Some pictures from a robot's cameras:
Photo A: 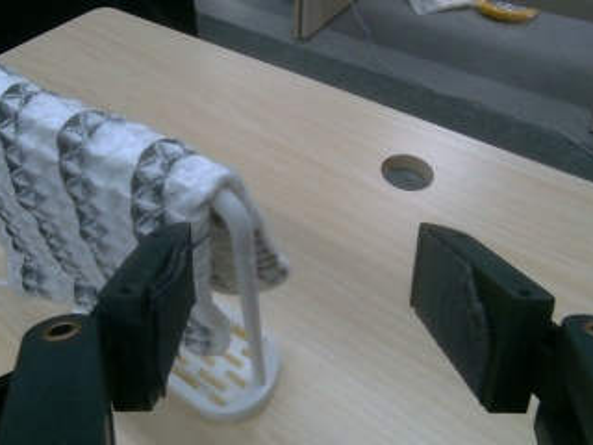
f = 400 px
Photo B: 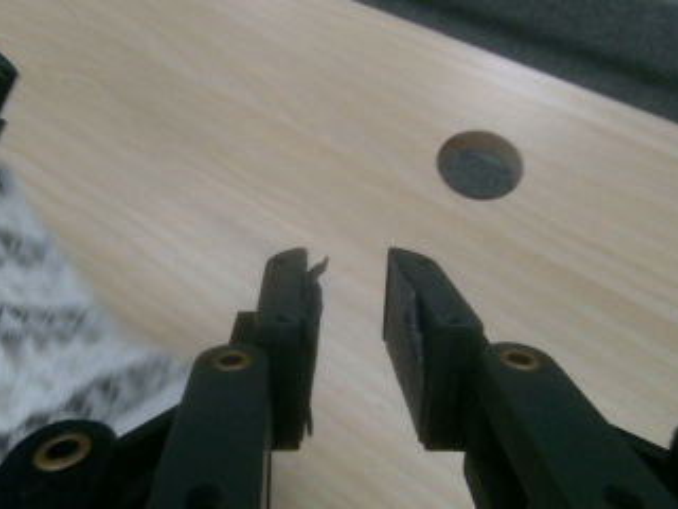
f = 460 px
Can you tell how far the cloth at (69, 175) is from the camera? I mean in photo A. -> It's 0.135 meters away.
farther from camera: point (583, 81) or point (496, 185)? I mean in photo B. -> Probably point (583, 81).
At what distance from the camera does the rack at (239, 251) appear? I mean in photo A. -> Roughly 0.124 meters.
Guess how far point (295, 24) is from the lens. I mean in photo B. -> Somewhere near 0.337 meters.
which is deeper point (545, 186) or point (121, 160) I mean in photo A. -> point (545, 186)
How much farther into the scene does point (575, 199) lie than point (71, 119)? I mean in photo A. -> Approximately 0.259 meters.
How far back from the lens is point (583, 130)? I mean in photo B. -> The camera is 0.293 meters from point (583, 130).
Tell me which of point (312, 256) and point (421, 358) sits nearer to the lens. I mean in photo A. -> Point (421, 358) sits closer.
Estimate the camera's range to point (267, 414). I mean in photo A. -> Close to 0.261 meters.
